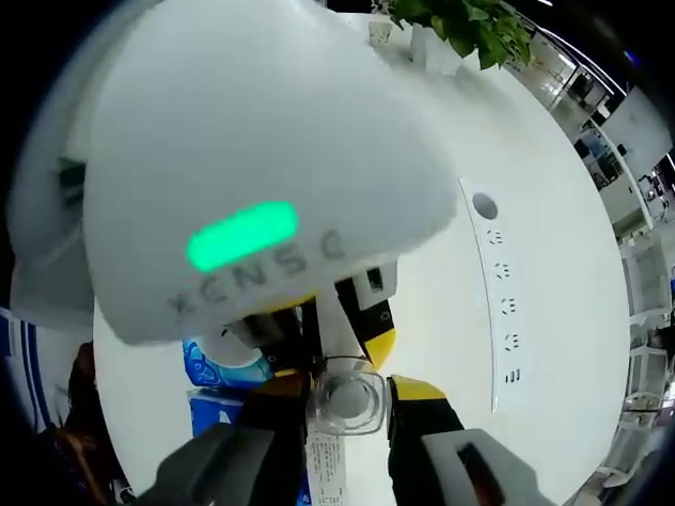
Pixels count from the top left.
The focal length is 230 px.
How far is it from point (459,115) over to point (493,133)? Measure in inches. 3
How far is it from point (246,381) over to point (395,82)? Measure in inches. 20
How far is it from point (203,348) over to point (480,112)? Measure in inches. 22
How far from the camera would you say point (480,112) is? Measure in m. 0.33
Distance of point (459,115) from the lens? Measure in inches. 12
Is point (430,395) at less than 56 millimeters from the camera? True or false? False.
